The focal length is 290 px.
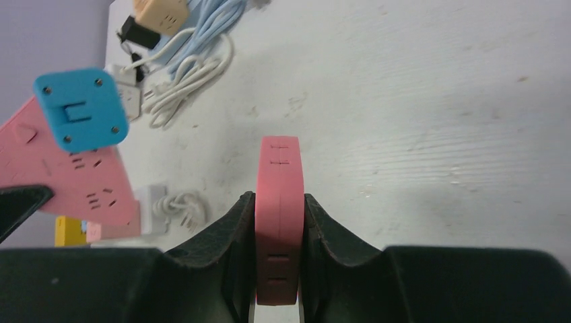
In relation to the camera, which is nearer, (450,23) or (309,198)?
(309,198)

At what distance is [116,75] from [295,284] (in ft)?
1.876

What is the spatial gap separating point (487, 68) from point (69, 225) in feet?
2.207

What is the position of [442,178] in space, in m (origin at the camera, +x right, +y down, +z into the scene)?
(0.129, 0.014, 0.236)

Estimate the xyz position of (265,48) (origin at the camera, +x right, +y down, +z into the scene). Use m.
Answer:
(-0.023, -0.145, 0.376)

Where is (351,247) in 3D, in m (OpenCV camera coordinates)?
(0.018, 0.023, 0.077)

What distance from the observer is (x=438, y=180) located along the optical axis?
23.7 cm

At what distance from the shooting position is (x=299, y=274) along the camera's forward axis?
10.9 centimetres

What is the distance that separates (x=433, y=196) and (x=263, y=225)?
0.192 meters

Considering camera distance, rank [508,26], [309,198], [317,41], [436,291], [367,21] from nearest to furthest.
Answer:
[436,291], [309,198], [508,26], [367,21], [317,41]

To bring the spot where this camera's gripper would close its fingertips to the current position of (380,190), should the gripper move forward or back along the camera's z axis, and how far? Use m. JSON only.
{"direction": "forward", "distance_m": 0.117}

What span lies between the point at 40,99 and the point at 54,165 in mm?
60

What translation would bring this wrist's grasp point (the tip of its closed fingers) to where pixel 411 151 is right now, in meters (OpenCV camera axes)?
(0.114, -0.026, 0.104)

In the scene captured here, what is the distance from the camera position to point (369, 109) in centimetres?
28.0

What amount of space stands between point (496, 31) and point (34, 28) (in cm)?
84.2

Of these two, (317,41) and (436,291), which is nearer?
(436,291)

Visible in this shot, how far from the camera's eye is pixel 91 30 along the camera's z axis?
0.717 meters

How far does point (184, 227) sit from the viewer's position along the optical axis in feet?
1.481

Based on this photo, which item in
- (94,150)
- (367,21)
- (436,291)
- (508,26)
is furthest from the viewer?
(367,21)

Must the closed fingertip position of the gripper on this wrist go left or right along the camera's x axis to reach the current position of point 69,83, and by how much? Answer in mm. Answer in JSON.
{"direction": "left", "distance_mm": 164}

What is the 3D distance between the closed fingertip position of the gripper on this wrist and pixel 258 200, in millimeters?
52

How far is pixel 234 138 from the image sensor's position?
1.299ft

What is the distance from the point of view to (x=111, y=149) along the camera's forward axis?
0.873ft

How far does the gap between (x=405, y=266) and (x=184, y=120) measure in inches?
19.00

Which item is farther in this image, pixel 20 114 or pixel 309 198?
pixel 20 114

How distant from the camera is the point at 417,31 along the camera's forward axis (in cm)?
25.8

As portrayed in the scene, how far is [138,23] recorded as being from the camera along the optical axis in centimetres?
42.7
